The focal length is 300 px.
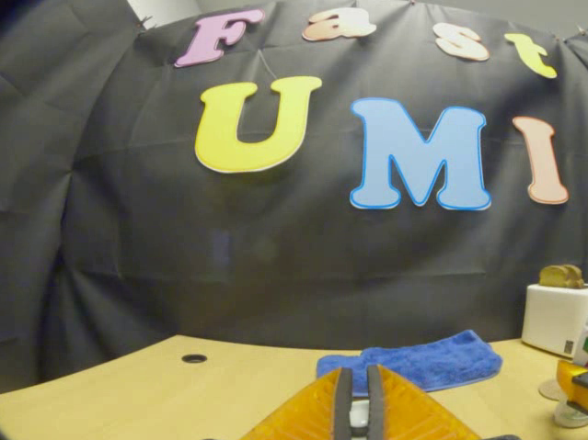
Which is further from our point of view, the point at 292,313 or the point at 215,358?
the point at 292,313

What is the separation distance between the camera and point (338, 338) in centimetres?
64.7

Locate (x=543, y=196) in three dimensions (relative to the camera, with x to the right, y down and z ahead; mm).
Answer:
(654, -90, 589)

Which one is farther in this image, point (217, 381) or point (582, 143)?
point (582, 143)

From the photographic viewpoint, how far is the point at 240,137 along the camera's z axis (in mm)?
719

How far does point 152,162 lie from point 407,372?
0.817 metres

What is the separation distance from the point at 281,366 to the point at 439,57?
39.99 inches

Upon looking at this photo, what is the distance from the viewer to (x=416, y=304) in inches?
24.33

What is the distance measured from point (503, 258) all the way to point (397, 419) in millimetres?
707

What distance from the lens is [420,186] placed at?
641 mm

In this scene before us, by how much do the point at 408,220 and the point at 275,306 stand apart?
0.384 meters

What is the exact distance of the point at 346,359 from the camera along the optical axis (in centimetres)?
51.2

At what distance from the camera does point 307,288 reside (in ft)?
2.181

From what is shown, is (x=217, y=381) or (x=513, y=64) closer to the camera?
(x=217, y=381)

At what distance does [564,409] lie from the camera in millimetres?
161

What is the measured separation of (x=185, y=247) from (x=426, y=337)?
0.639 m

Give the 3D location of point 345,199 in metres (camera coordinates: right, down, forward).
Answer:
(0.114, -0.052, 0.664)

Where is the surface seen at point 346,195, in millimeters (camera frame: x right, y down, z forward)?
(116, -64, 665)

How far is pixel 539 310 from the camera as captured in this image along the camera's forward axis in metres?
0.459

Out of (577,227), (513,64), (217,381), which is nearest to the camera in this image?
(217,381)

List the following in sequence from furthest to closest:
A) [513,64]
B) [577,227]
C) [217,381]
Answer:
[513,64], [577,227], [217,381]

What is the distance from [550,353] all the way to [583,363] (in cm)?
38.1

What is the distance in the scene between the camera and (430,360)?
0.448 metres
